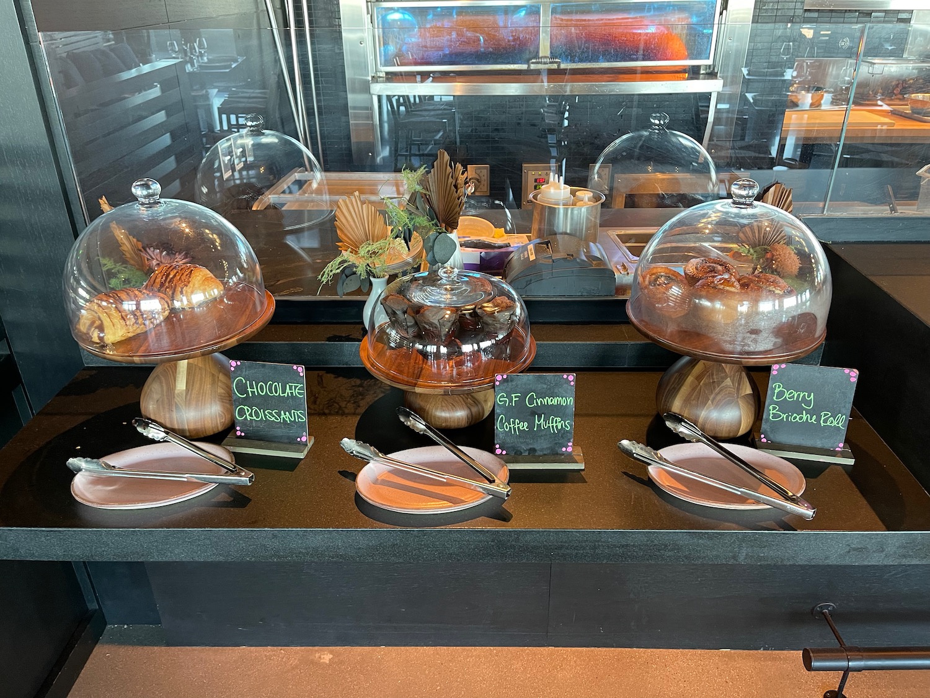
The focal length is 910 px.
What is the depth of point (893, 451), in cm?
130.9
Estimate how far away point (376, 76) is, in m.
1.475
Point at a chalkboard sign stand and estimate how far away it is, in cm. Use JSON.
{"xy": [807, 452], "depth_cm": 127.4}
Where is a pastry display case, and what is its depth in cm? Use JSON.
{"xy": [168, 303], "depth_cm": 126.1}
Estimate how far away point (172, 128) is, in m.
1.511
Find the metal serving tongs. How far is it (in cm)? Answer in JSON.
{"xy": [708, 480], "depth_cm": 120.5}
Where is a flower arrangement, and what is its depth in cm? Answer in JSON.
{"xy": [400, 226], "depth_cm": 138.5}
